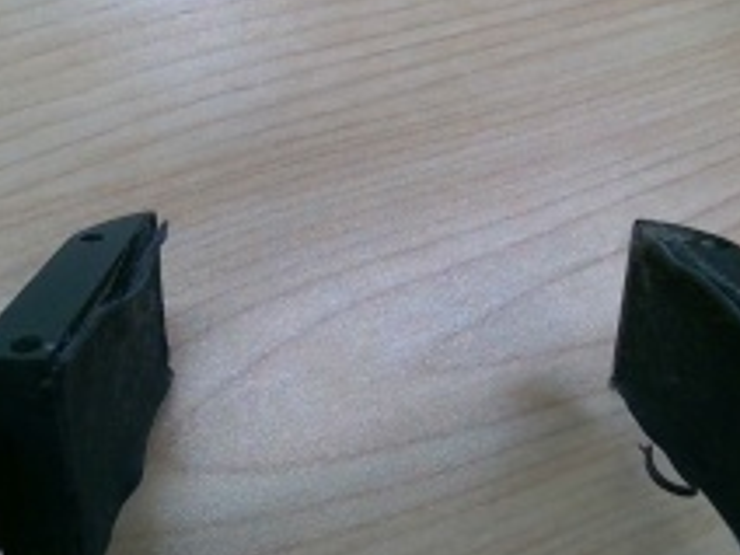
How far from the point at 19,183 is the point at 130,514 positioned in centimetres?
5.7

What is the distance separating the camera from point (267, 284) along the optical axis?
0.118m

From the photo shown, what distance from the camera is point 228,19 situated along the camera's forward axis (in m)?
0.141

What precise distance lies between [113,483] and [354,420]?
4.3 cm

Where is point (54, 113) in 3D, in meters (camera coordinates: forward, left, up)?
(0.126, 0.054, 0.028)

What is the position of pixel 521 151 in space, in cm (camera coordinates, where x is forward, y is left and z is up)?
(13.7, -2.7, 2.3)

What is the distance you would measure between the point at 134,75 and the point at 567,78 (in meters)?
0.081

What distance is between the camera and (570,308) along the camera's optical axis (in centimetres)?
12.4

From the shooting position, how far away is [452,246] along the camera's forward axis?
12.6 cm

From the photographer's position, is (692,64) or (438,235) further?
(692,64)

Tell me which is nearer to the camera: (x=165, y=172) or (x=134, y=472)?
(x=134, y=472)

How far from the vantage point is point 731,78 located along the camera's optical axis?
15.4cm

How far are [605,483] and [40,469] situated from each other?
7.9 centimetres

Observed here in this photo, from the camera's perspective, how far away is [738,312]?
2.96 inches

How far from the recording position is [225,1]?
143 millimetres

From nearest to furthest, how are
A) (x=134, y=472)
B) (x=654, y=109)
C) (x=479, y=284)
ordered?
1. (x=134, y=472)
2. (x=479, y=284)
3. (x=654, y=109)

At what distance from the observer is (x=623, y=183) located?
13.7 cm

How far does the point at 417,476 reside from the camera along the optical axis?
10.8cm

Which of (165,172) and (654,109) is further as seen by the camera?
(654,109)

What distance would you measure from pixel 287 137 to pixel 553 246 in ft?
0.160

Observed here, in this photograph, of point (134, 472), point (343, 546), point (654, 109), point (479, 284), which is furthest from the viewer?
point (654, 109)

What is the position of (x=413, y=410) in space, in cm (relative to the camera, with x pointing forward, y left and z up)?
(11.2, -0.6, -1.9)
